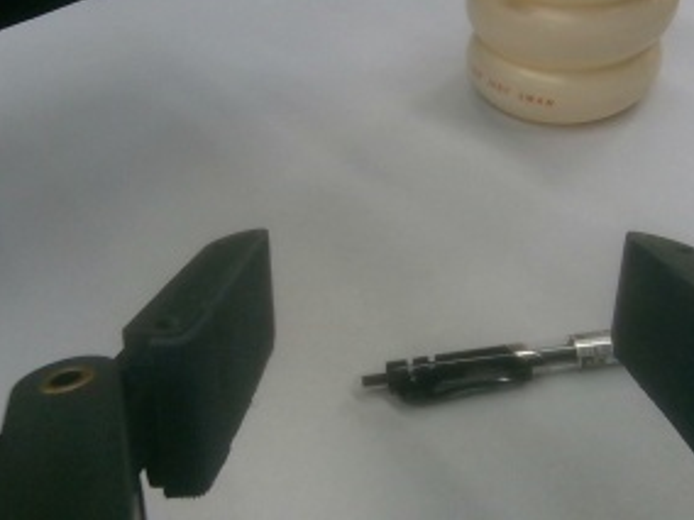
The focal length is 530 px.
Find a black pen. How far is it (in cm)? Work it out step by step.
Pixel: (465, 372)
Edges: (486, 346), (492, 390)
Size in the image = √((492 - 486)² + (390 - 346)²) = 44 px
Physical size ≈ 1.5 cm
Distance from the camera = focal length × physical size / size in the image = 530 × 1.5 / 44 = 18.1 cm
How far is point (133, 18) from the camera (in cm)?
42.1
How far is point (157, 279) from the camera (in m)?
0.237
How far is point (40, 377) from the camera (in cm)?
6.4
